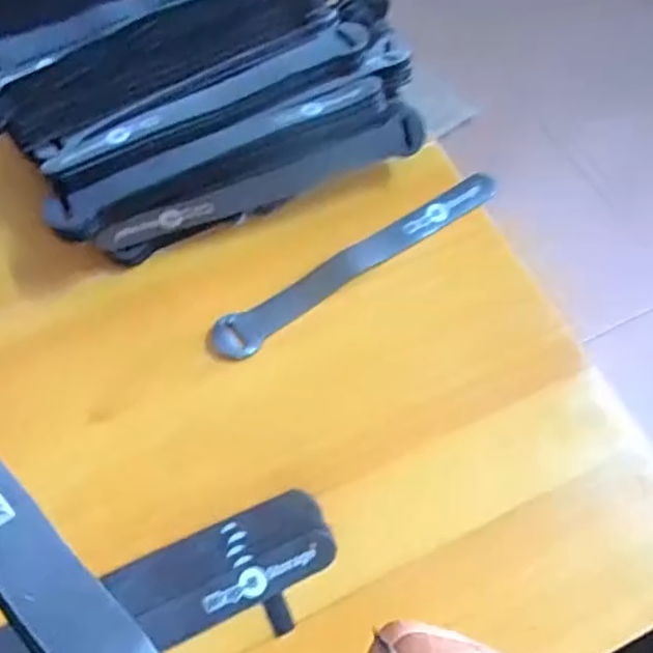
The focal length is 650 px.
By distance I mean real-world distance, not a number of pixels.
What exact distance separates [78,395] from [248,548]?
5.01 inches

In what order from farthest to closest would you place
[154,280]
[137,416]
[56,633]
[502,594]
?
[154,280] > [137,416] > [502,594] > [56,633]

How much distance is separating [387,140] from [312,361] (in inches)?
5.50

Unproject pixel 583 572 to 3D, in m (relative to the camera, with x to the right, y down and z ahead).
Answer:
(0.126, 0.121, 0.319)

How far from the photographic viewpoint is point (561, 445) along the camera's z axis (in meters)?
0.338

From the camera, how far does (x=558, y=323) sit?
1.181 feet

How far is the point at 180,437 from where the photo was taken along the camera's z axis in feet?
1.152

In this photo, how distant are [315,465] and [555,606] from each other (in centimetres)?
13.4

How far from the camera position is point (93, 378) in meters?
0.363

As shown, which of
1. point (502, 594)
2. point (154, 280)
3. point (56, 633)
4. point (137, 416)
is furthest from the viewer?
point (154, 280)

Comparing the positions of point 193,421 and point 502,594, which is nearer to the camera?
point 502,594

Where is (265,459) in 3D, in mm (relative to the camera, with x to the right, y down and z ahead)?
(-32, 71, 347)

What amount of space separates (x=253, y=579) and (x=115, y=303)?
180 mm

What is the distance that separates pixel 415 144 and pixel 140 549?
275 mm

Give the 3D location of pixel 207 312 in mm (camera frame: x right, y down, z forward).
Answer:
(-70, -8, 384)

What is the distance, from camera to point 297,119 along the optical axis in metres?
0.380

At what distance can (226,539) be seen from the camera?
1.051 feet

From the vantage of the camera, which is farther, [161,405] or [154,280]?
[154,280]

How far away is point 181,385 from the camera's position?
1.191 feet

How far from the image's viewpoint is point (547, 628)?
0.307 m

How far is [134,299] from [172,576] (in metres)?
0.163

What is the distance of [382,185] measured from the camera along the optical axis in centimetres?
42.1

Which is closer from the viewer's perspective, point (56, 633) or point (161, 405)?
point (56, 633)
